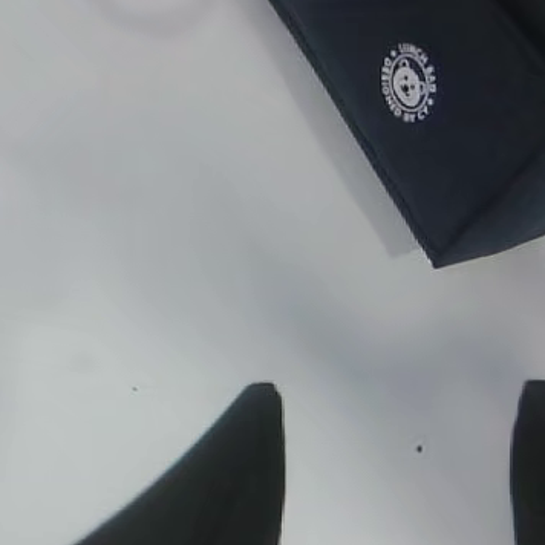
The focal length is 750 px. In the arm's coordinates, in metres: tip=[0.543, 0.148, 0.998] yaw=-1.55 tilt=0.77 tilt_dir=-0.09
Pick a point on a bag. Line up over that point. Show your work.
Bag: pixel (513, 48)
Where the gripper would land: (335, 519)
Gap right in the picture ≈ 0.048 m
Gap up in the picture ≈ 0.144 m
Picture right, in the arm's axes = (cos(yaw), sin(yaw)) = (cos(-1.55), sin(-1.55)) = (0.021, -1.000)
Picture up, in the arm's axes = (-sin(yaw), cos(yaw)) = (1.000, 0.021)
Move = gap right * picture right + gap up * picture up = 0.048 * (0.021, -1.000) + 0.144 * (1.000, 0.021) = (0.145, -0.045) m
Goal = tip + move = (0.543, 0.148) + (0.145, -0.045) = (0.688, 0.103) m
Length of the move = sqrt(0.145^2 + (-0.045)^2) = 0.152 m
Lined up to begin with (within 0.02 m)? 0.152 >= 0.02, so no
